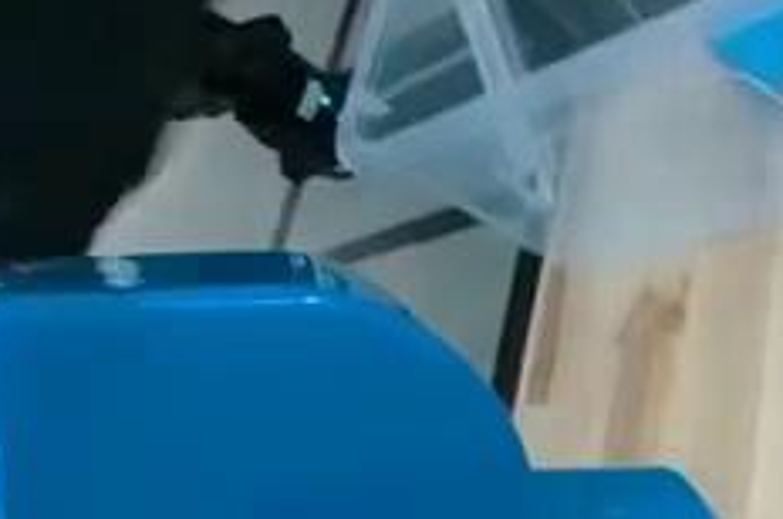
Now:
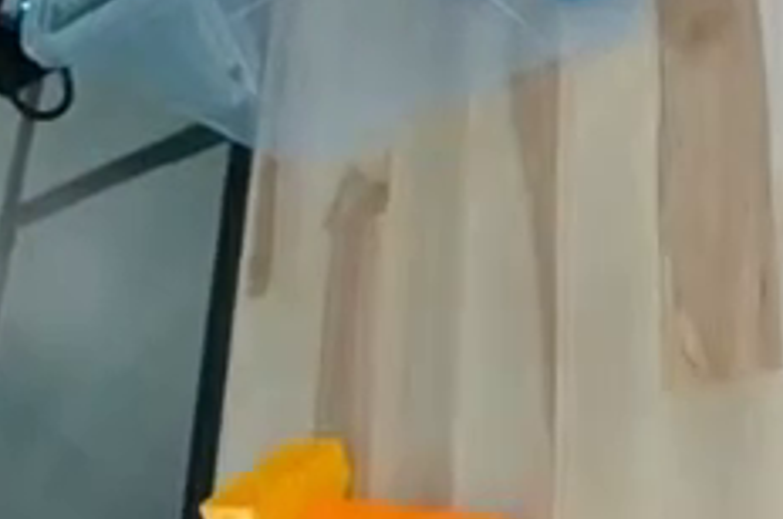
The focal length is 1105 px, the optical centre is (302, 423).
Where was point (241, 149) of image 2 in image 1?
[530, 256]
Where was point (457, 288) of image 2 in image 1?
[754, 421]
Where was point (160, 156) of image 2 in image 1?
[418, 232]
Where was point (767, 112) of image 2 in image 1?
out of view
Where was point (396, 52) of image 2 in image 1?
[702, 172]
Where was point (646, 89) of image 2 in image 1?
out of view
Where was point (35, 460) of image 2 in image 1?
hidden
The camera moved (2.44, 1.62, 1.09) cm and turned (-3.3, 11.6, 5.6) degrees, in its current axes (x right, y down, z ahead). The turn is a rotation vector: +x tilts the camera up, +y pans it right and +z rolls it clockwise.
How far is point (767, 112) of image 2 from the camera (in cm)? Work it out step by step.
Same point in image 1: out of view, so can't triangulate
Depth by eye ≈ 40.6 cm
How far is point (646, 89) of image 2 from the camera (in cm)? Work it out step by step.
Same point in image 1: out of view, so can't triangulate
Depth by eye ≈ 44.5 cm
